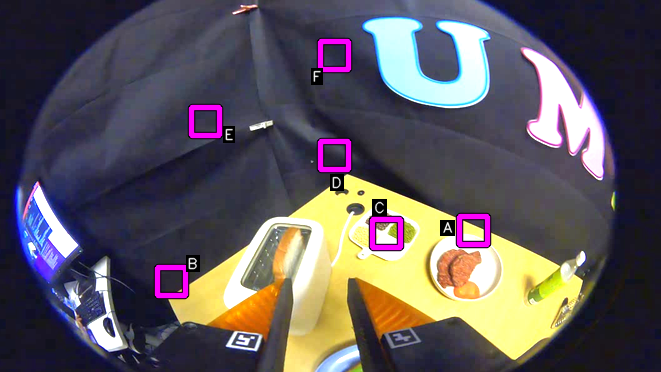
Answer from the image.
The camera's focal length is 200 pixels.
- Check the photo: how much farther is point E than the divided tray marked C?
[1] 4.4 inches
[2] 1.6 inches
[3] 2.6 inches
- [1]
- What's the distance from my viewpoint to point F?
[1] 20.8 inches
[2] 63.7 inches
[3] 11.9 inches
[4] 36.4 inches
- [1]
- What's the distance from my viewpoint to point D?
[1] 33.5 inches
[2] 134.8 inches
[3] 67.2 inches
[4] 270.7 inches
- [1]
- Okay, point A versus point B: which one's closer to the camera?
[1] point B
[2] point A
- [2]
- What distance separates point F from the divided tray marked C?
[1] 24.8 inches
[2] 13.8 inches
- [1]
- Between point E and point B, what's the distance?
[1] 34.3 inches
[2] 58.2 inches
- [1]
